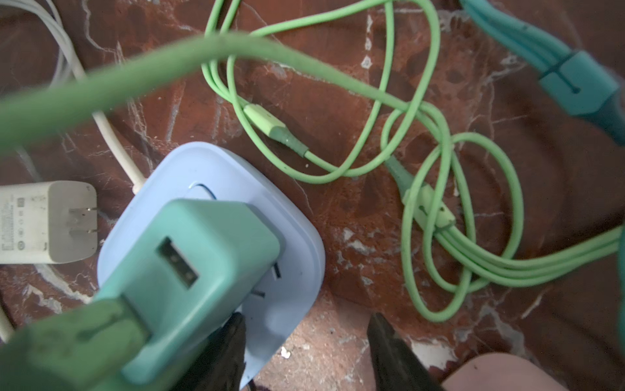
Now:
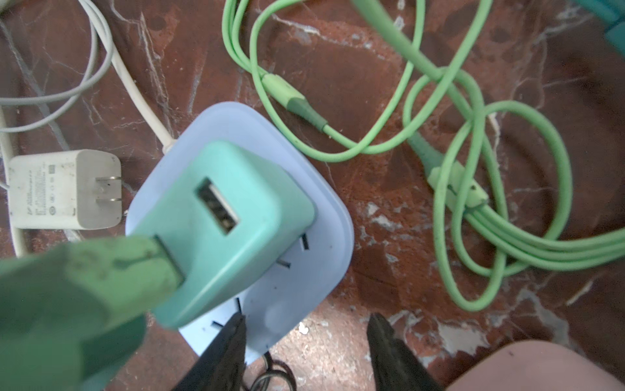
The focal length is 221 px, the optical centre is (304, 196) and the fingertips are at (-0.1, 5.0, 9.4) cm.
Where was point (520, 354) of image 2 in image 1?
[484, 367]
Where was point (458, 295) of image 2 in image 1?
[427, 312]
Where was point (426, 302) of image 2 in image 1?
[400, 322]
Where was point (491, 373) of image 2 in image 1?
[460, 386]
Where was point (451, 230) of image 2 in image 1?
[422, 249]
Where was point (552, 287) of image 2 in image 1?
[508, 302]
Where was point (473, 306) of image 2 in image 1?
[442, 317]
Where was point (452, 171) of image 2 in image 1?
[422, 193]
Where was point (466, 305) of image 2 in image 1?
[436, 318]
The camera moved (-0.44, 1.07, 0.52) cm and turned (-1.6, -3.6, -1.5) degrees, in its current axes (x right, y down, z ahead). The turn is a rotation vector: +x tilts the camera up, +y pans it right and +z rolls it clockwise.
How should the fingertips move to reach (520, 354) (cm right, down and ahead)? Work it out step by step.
In image 1: (484, 367)
Lens distortion: small
With the camera's turn undone = (484, 367) rotated by (1.6, 3.6, 1.5) degrees = (499, 371)
Shift in x = 499 - 520 = -21 px
Pixels from centre = 499 - 304 = 195 px
Depth = (focal length * move right - pixels from centre * move ahead) / shift = (221 * (-0.44) - 195 * 0.52) / (-21) = (-97.24 - 101.4) / (-21) = -198.64 / (-21) = 9.5 cm
Right of the camera ~ 9.4 cm
Down from the camera ~ 6.4 cm
From the fingertips = (right, down, depth) - fingertips = (9.4, 6.4, 9.5) - (-0.1, 5.0, 9.4) = (9.5, 1.4, 0.1) cm
Between the fingers? no
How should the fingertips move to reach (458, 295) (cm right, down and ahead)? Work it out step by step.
In image 1: (427, 312)
Lens distortion: small, but non-square pixels can throw off triangulation
Depth by eye ~ 9.4 cm
Right of the camera ~ 6.6 cm
Down from the camera ~ 4.0 cm
From the fingertips = (right, down, depth) - fingertips = (6.6, 4.0, 9.4) - (-0.1, 5.0, 9.4) = (6.7, -1.0, 0.0) cm
Between the fingers? no
